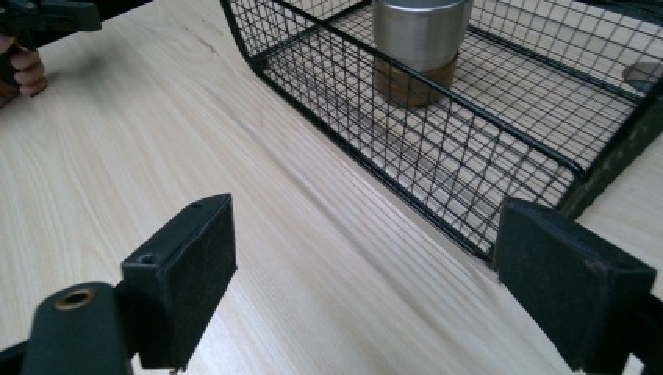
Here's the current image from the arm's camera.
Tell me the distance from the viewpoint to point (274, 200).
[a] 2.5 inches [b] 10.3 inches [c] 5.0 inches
b
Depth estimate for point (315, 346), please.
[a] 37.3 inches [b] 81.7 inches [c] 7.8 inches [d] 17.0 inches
c
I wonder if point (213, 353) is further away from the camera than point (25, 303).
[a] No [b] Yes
a
